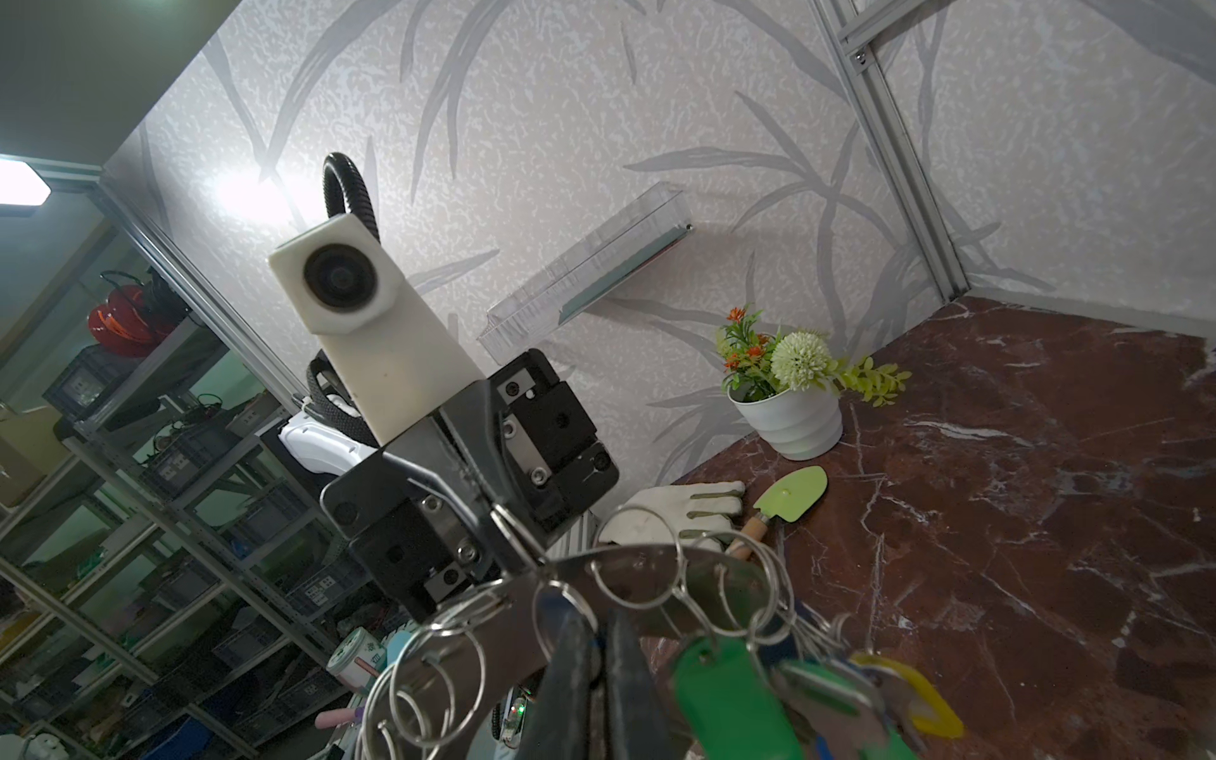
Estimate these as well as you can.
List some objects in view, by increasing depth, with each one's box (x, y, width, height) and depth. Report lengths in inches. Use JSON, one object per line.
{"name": "green garden trowel", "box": [726, 466, 102, 93], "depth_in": 21.4}
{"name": "white flower pot", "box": [732, 390, 111, 70], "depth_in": 21.7}
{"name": "artificial flower plant", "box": [716, 304, 195, 103], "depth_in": 21.9}
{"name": "white glove", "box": [600, 481, 144, 69], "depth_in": 24.8}

